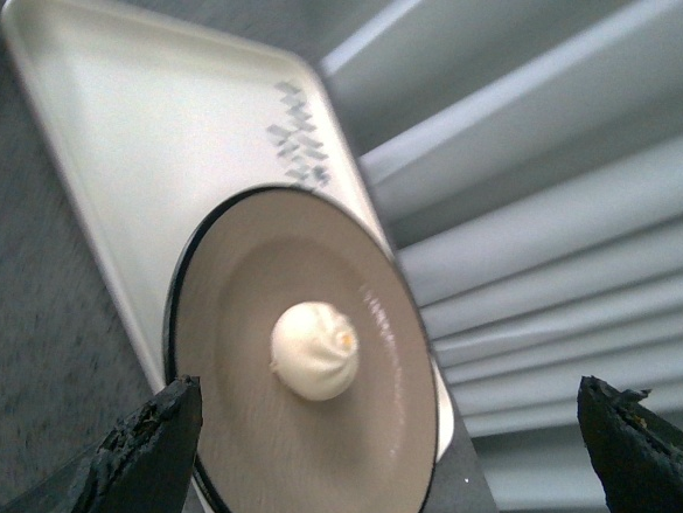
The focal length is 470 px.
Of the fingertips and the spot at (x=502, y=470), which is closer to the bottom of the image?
The spot at (x=502, y=470).
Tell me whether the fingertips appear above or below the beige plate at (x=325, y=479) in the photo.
Above.
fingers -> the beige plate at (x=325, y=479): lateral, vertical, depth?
Left: 0.018 m, down: 0.153 m, forward: 0.094 m.
